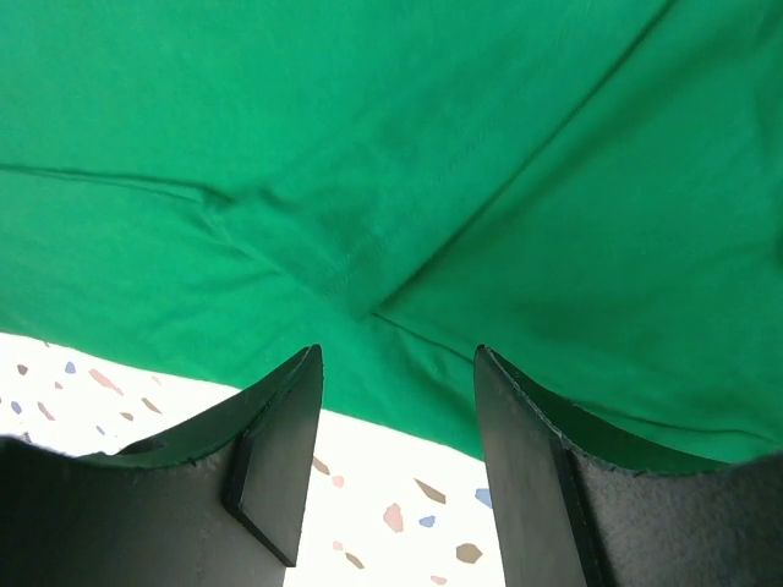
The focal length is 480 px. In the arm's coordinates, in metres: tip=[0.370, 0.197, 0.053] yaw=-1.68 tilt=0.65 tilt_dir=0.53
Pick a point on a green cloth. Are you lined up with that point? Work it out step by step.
Green cloth: at (400, 184)
Where the gripper would land if lowered straight down: (436, 318)
Offset right in the image: about -0.014 m
Offset up in the image: about 0.048 m
Image right, in the arm's axes = (cos(yaw), sin(yaw)) = (cos(-1.68), sin(-1.68)) = (-0.109, -0.994)
Image up, in the arm's axes = (-sin(yaw), cos(yaw)) = (0.994, -0.109)
Move = offset right * image right + offset up * image up = -0.014 * (-0.109, -0.994) + 0.048 * (0.994, -0.109) = (0.049, 0.009) m
Goal = tip + move = (0.370, 0.197) + (0.049, 0.009) = (0.419, 0.206) m
Length of the move = sqrt(0.049^2 + 0.009^2) = 0.050 m
Lined up (within 0.02 m)? 0.050 >= 0.02, so no
